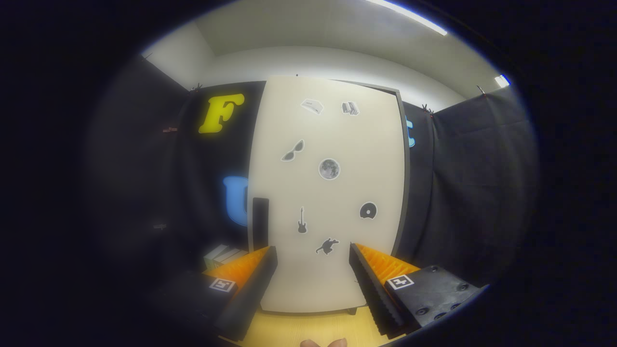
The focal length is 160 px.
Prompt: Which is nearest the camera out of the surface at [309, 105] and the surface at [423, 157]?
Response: the surface at [309, 105]

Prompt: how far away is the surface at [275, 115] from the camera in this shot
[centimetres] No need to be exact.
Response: 31 cm

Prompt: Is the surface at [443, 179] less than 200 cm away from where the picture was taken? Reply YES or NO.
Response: YES

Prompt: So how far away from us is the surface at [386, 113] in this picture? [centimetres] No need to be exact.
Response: 35 cm

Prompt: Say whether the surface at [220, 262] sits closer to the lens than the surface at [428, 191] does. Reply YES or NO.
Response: YES

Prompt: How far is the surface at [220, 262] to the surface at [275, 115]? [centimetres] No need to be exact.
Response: 55 cm

